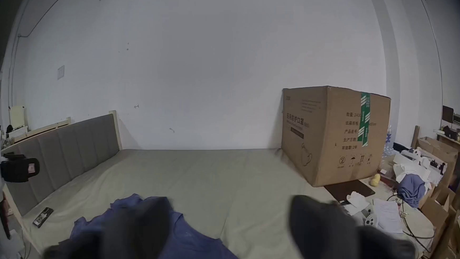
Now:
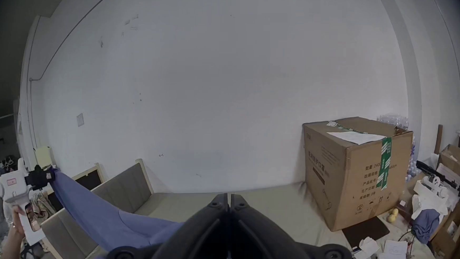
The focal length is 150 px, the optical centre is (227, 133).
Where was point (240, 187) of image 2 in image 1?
[214, 147]
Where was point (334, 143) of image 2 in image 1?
[314, 89]
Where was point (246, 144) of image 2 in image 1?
[225, 101]
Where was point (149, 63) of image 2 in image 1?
[144, 16]
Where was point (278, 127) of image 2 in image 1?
[259, 88]
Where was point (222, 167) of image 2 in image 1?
[198, 122]
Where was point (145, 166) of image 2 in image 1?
[118, 118]
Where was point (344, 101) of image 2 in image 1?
[324, 77]
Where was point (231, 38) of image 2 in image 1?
[227, 3]
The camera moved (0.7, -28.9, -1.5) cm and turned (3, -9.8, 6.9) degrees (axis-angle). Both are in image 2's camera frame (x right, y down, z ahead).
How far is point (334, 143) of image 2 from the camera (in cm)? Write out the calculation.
Same point in image 1: (314, 89)
Lens distortion: too large to triangulate
Depth by eye ≈ 59.6 cm
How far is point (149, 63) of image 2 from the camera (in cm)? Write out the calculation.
Same point in image 1: (144, 16)
Lens distortion: too large to triangulate
Depth by eye ≈ 114.7 cm
